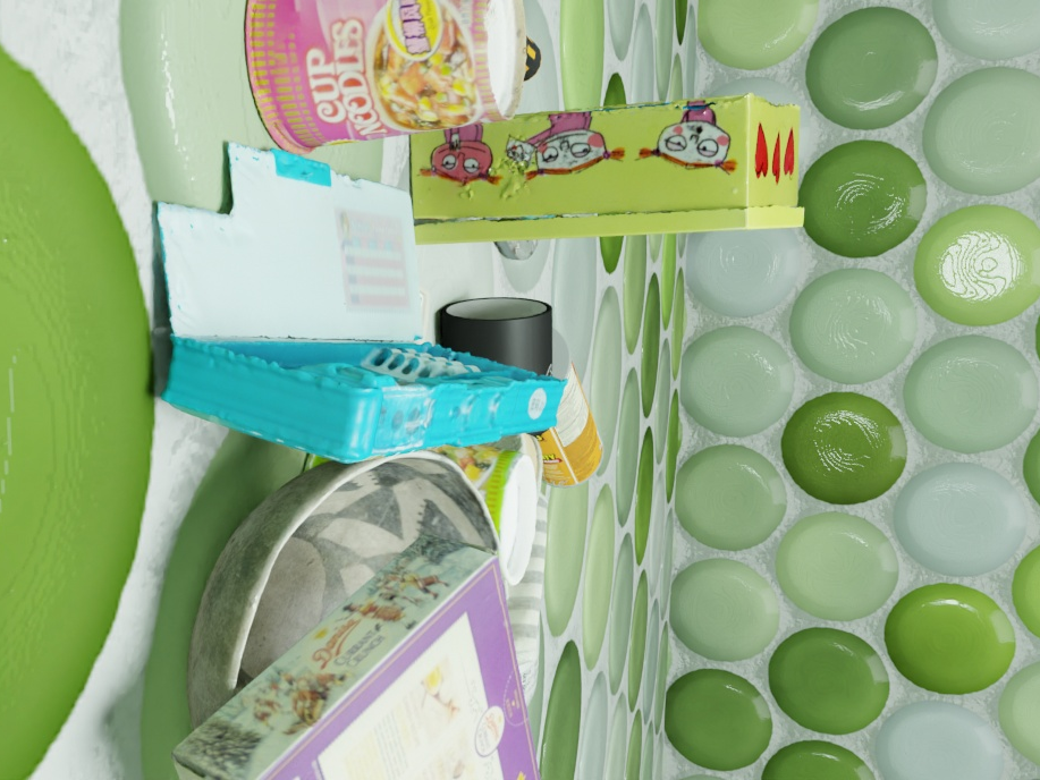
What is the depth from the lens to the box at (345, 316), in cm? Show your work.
Edge pixels: (156, 259), (565, 383)
Physical size across the line of sight: about 20.0 cm
Apparent size = sqrt((565 - 156)^2 + (383 - 259)^2) = 427 px
Focal length: about 1040 px
Distance = focal length * physical size / apparent size = 1040 * 20.0 / 427 = 48.7 cm
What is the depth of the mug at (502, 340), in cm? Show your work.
Edge pixels: (436, 320), (554, 338)
Physical size across the line of sight: about 8.7 cm
Apparent size = sqrt((554 - 436)^2 + (338 - 320)^2) = 119 px
Distance = focal length * physical size / apparent size = 1040 * 8.7 / 119 = 76.0 cm
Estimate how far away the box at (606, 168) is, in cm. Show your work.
Edge pixels: (411, 178), (800, 158)
Physical size across the line of sight: about 24.3 cm
Apparent size = sqrt((800 - 411)^2 + (178 - 158)^2) = 390 px
Distance = focal length * physical size / apparent size = 1040 * 24.3 / 390 = 64.8 cm
